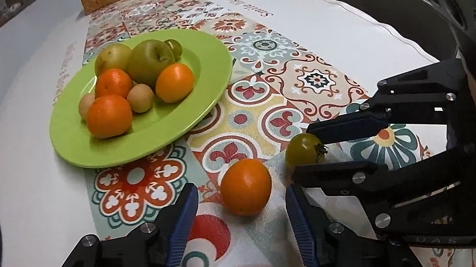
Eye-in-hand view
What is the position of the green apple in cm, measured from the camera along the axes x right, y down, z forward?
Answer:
(-8.4, -6.4, 17.4)
